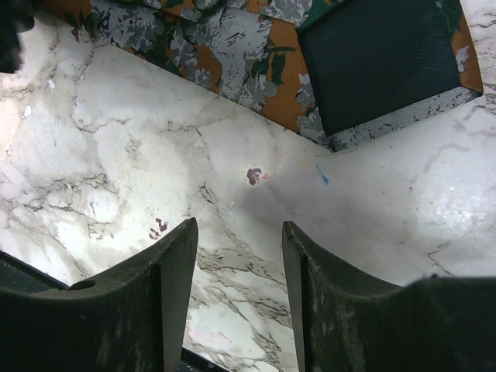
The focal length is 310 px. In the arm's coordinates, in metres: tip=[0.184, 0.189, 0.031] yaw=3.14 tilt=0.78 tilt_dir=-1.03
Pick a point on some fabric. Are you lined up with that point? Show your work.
Fabric: at (236, 48)
Going straight down, the gripper lands at: (256, 216)
Offset right in the image ~ -0.006 m
Offset up in the image ~ 0.085 m
Image right, in the arm's axes = (cos(yaw), sin(yaw)) = (cos(3.14), sin(3.14)) = (-1.000, 0.002)
Image up, in the arm's axes = (-sin(yaw), cos(yaw)) = (-0.002, -1.000)
Move = offset right * image right + offset up * image up = -0.006 * (-1.000, 0.002) + 0.085 * (-0.002, -1.000) = (0.006, -0.085) m
Goal = tip + move = (0.184, 0.189) + (0.006, -0.085) = (0.190, 0.104) m
Length of the move = sqrt(0.006**2 + (-0.085)**2) = 0.085 m
Lined up (within 0.02 m)? 0.085 >= 0.02, so no
